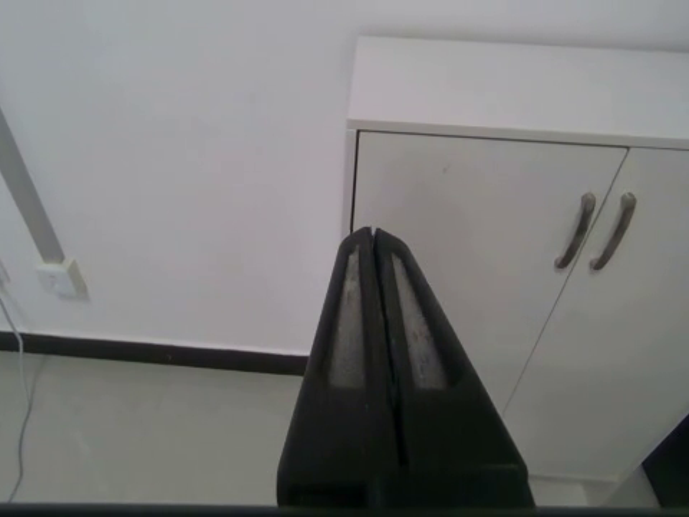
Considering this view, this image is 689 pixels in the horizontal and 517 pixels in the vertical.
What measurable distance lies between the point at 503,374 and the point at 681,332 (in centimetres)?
20.7

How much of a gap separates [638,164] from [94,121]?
27.92 inches

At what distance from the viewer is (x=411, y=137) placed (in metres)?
0.405

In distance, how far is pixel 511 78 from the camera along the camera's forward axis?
501mm

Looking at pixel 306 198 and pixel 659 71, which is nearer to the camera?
pixel 659 71

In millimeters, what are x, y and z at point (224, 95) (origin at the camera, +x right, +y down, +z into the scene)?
(-172, -233, 674)

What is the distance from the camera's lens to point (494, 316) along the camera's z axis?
554 millimetres

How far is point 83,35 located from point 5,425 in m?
0.807

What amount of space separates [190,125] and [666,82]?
0.611 metres

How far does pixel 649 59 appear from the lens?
59.0 cm

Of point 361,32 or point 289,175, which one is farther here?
point 289,175

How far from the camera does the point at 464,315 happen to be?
55.2 centimetres

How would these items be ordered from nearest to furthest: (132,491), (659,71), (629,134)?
1. (629,134)
2. (659,71)
3. (132,491)

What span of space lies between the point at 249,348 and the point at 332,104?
0.579 m

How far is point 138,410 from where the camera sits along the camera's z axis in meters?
0.987

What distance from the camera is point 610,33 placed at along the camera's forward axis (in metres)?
0.609

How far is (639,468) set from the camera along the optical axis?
37.65 inches

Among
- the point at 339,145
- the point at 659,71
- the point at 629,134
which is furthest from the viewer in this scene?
the point at 339,145

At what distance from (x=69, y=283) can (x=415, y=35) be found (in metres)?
0.764

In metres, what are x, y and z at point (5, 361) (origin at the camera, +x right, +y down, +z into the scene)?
(-0.777, 0.235, 1.052)

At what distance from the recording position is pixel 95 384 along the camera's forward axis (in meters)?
1.025

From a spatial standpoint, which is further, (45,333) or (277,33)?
(45,333)

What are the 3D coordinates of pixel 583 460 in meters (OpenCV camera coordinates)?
(0.387, 0.327, 0.763)
